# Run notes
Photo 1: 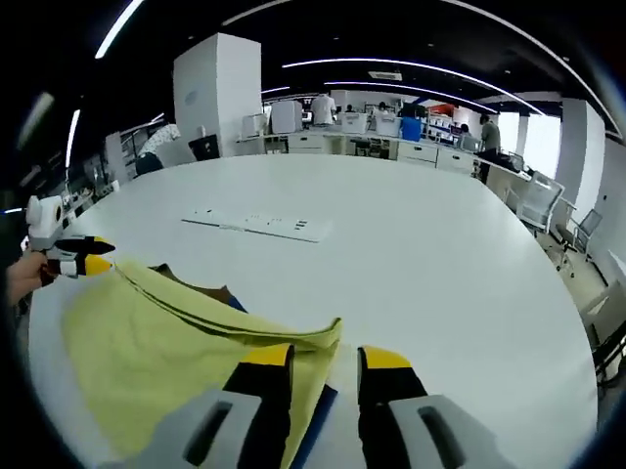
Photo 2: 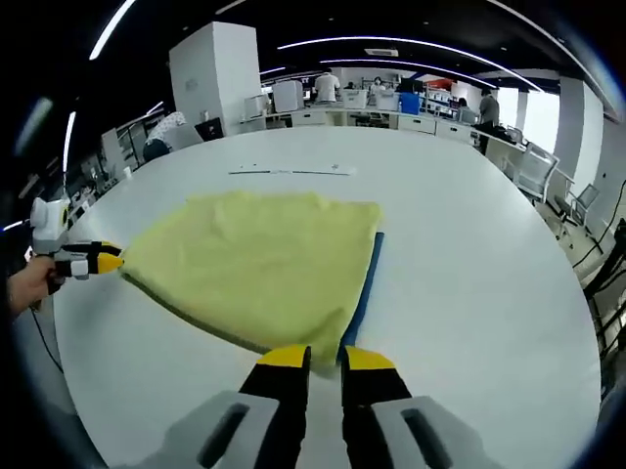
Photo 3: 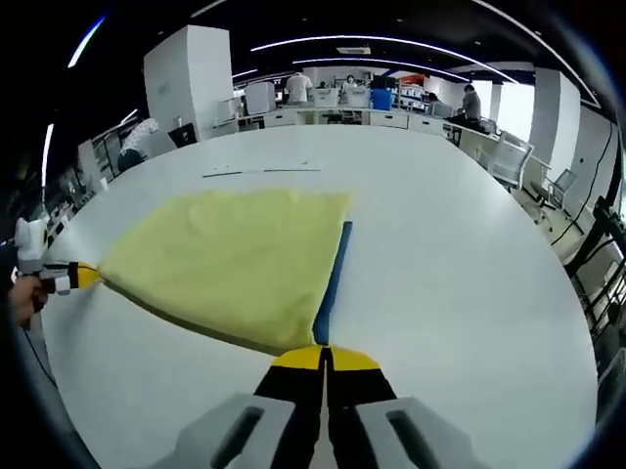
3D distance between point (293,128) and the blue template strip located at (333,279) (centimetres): 82
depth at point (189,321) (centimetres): 15
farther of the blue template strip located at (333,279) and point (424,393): blue template strip located at (333,279)
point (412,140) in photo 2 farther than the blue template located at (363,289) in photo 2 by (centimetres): 42
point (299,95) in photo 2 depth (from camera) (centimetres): 184
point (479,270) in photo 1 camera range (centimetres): 21
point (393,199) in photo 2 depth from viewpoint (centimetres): 29
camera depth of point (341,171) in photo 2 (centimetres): 37
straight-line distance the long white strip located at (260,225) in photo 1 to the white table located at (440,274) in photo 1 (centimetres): 26
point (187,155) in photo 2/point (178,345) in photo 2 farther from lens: point (187,155) in photo 2
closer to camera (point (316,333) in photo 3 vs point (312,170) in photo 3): point (316,333) in photo 3
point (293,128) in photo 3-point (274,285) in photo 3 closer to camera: point (274,285) in photo 3
